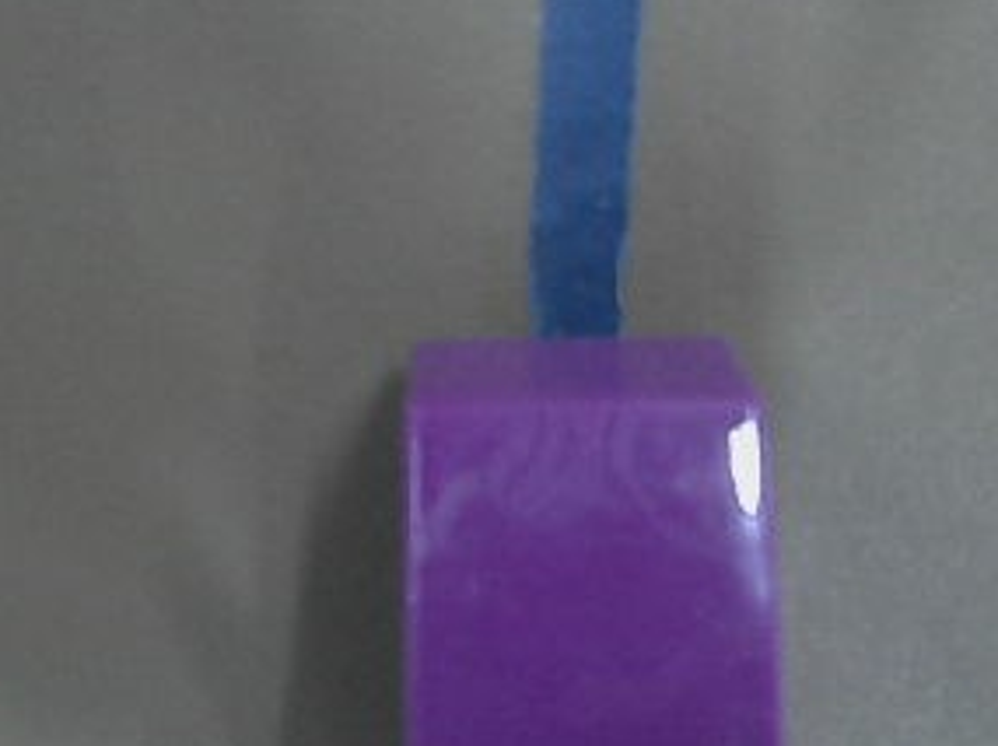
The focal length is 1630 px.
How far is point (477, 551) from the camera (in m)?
0.139
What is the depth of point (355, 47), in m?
0.162
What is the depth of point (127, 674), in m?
0.170
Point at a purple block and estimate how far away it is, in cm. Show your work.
Position in the image: (593, 548)
Opposite edges: (407, 666), (779, 662)
Size in the image = sqrt((779 - 407)^2 + (666 - 662)^2) = 372 px
Real size ≈ 3.2 cm
Distance from the camera = focal length * real size / size in the image = 1630 * 3.2 / 372 = 14.0 cm
